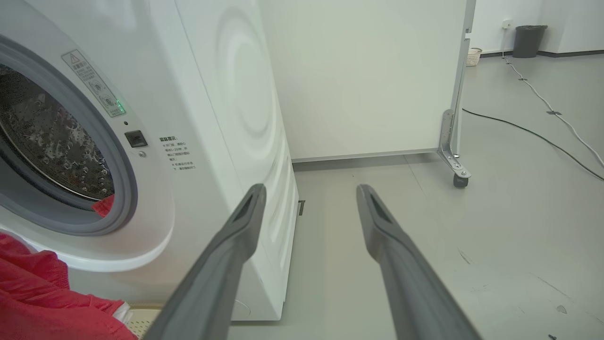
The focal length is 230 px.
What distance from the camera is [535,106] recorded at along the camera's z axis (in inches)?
51.30

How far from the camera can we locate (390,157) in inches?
42.61

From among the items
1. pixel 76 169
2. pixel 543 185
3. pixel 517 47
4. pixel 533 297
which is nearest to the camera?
pixel 76 169

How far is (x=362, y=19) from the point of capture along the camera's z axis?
70.9 cm

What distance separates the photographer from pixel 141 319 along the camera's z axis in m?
0.483

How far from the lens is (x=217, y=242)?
3.03 inches

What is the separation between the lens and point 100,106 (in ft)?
0.901

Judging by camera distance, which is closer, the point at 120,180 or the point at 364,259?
the point at 120,180

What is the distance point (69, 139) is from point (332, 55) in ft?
2.408

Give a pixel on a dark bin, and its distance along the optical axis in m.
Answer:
(528, 40), 2.312 m

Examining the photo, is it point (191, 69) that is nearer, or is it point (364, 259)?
point (191, 69)

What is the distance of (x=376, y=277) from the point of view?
60.1cm

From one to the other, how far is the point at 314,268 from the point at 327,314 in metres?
0.133

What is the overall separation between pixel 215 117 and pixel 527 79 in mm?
2473

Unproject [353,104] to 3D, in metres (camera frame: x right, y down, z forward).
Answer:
(0.197, -0.308, 0.856)

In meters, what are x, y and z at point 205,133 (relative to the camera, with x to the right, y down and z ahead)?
(-0.113, -0.065, 0.279)

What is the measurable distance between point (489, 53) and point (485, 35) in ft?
0.675

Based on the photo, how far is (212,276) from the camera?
65 millimetres
